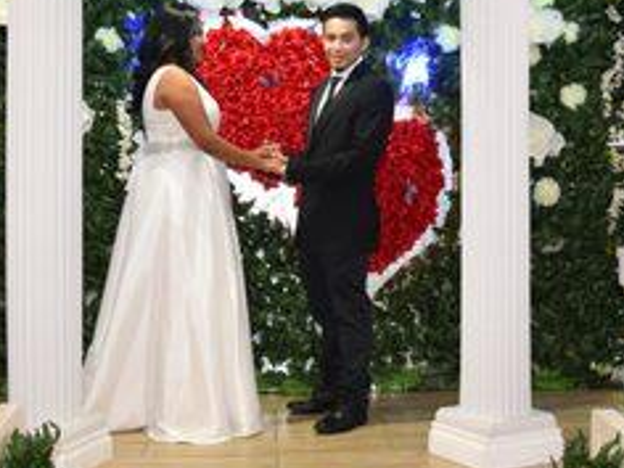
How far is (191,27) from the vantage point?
689cm

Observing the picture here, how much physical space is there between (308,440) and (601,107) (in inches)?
112

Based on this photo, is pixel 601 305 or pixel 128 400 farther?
pixel 601 305

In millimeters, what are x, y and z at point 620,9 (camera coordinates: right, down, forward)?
(1797, -1310, 8128)

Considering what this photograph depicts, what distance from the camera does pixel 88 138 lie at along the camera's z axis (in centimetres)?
796

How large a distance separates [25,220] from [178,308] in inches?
39.3

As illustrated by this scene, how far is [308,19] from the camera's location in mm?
8022

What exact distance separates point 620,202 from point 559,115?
63 centimetres

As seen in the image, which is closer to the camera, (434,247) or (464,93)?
(464,93)

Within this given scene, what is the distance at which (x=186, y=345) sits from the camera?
22.3 ft

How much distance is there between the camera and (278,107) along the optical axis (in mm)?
7911

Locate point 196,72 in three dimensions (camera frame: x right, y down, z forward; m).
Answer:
(-0.57, -0.80, 6.97)

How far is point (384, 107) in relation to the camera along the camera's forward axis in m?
6.67

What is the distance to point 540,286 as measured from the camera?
26.9 ft

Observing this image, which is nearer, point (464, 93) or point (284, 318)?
point (464, 93)

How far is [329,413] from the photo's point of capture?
708cm

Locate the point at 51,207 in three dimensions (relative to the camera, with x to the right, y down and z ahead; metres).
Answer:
(-1.13, -0.12, 6.15)

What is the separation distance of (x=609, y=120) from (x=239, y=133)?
7.13 ft

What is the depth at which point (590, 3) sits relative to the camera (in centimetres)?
809

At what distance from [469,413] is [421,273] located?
6.39ft

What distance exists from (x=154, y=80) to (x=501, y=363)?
214cm
